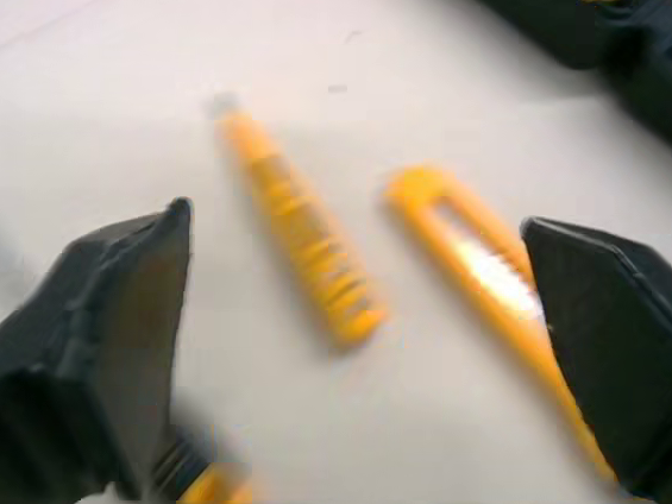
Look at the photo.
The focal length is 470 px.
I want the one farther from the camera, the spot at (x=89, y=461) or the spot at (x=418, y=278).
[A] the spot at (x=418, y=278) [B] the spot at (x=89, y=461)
A
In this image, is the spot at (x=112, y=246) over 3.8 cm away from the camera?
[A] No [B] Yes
B
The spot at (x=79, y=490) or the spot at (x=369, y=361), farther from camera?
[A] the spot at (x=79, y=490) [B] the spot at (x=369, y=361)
B
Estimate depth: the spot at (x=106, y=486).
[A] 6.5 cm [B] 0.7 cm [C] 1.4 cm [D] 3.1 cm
A
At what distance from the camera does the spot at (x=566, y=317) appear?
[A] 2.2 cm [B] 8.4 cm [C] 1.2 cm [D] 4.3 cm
B
